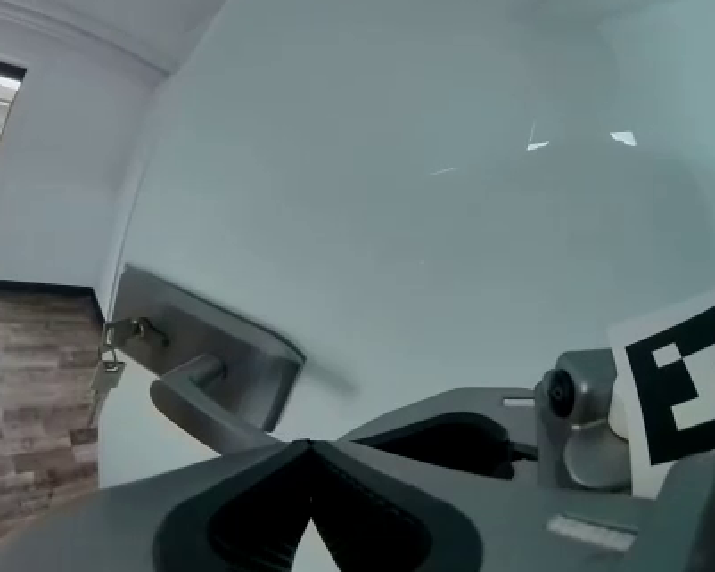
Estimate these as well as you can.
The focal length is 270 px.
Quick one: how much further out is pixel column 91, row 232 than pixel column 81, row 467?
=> 0.95 m
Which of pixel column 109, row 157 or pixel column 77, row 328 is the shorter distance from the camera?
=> pixel column 77, row 328
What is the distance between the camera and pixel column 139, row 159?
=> 1.46 m
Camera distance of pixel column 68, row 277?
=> 1.43 m
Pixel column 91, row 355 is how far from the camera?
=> 1.11 m
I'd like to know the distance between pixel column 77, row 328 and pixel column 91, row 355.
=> 0.35 m
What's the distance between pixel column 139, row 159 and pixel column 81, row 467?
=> 1.95 m
